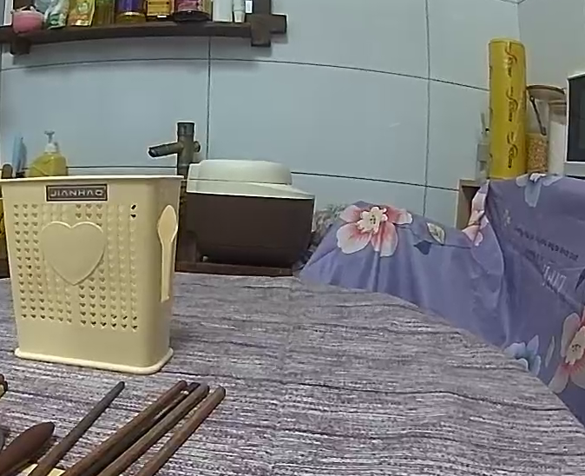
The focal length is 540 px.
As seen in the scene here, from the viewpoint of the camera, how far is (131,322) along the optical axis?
1.285 ft

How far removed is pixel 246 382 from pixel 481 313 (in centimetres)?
70.6

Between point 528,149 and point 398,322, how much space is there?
856mm

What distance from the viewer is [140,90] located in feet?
4.425

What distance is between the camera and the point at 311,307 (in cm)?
63.3

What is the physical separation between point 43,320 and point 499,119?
1152 millimetres

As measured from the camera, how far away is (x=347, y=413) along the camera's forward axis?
35.6cm

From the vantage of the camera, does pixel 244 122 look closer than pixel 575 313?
No

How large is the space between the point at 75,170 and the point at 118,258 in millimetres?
1086

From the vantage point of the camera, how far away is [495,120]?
123.6cm

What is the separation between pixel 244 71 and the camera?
4.487 ft

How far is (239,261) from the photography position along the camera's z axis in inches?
37.21

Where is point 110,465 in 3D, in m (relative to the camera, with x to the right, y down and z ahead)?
(-0.093, 0.118, 0.250)

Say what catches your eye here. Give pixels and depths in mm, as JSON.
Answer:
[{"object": "cream perforated utensil holder", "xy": [94, 273], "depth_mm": 388}, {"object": "wooden-handled spoon", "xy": [8, 459], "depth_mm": 232}]

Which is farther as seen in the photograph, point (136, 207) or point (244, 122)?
point (244, 122)

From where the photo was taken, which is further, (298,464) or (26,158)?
(26,158)

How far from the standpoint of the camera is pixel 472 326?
0.961 meters

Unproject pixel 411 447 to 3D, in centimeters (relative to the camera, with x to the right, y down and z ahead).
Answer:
(7.7, 12.2, 30.3)
